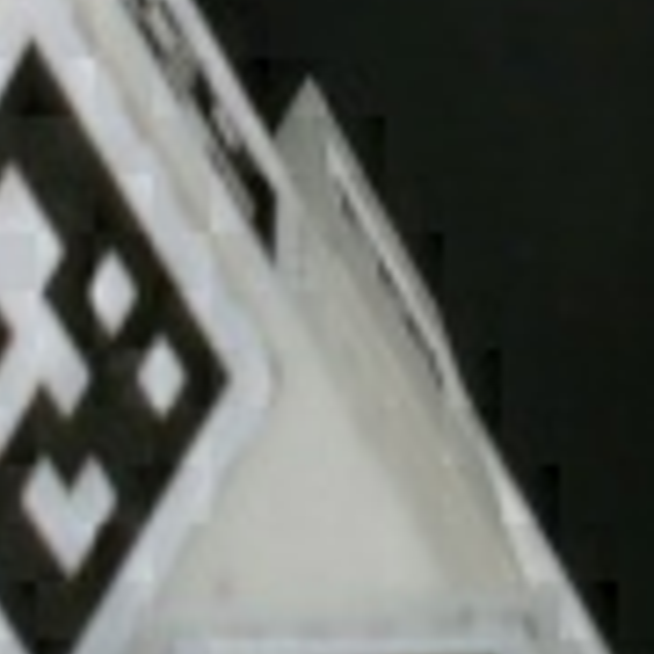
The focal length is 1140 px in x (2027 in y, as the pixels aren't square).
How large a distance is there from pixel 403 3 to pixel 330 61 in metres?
0.012

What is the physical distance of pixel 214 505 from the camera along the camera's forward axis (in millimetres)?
87

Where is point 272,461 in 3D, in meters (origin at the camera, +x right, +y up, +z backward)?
(-0.004, -0.006, -0.087)

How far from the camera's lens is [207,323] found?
0.280ft

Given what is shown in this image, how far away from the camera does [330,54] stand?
17.9 centimetres

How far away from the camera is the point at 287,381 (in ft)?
0.283

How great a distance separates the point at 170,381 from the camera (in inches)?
3.39

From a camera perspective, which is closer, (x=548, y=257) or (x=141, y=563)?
(x=141, y=563)

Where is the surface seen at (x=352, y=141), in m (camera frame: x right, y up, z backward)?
(0.004, 0.016, -0.181)

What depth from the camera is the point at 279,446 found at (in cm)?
8.7

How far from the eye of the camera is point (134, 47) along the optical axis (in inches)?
3.25

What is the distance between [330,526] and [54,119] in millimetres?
27

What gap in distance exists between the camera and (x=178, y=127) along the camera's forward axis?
8.3 cm

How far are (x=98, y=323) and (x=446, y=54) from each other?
0.104 metres

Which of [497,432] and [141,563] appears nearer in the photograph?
[141,563]

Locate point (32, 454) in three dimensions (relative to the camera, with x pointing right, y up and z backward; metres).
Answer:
(-0.022, -0.005, -0.087)

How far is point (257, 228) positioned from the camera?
8.9 centimetres

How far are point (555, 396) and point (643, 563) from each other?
0.022m

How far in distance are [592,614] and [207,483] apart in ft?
0.399

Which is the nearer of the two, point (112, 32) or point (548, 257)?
point (112, 32)
